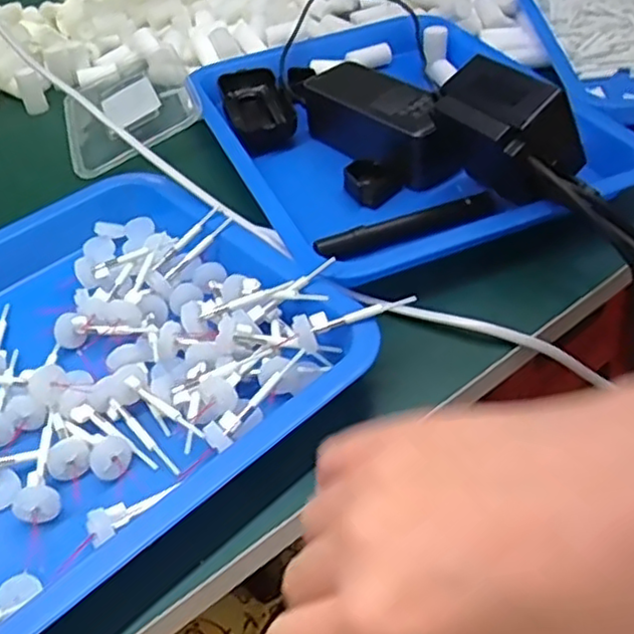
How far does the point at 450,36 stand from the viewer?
61.7 centimetres

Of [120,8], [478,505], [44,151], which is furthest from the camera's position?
[120,8]

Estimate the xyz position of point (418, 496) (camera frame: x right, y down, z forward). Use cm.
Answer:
(2.6, 4.7, 18.4)

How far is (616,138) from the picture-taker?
482 mm

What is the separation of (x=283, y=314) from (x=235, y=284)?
0.110ft

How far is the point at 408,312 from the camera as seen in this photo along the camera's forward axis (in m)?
0.41

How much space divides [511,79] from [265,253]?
18.8 centimetres

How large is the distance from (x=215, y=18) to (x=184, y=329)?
1.428 ft

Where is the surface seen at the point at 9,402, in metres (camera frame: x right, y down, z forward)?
(-0.163, 0.045, 0.361)

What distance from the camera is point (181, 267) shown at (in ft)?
1.41

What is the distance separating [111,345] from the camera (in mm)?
386

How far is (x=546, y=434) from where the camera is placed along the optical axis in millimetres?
186

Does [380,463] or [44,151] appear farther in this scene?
[44,151]

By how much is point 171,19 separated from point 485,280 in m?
0.46

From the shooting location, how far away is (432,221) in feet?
1.54

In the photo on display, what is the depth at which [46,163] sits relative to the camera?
1.915 feet

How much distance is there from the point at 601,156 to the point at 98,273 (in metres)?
0.36

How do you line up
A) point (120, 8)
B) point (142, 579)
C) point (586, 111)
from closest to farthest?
point (142, 579), point (586, 111), point (120, 8)

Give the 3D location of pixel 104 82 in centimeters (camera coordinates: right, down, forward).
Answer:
(-21.3, -23.5, 66.6)

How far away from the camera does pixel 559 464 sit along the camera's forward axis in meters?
0.17

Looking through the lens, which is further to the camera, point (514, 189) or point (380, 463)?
point (514, 189)

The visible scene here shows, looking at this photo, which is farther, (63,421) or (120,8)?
(120,8)

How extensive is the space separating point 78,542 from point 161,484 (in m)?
0.04
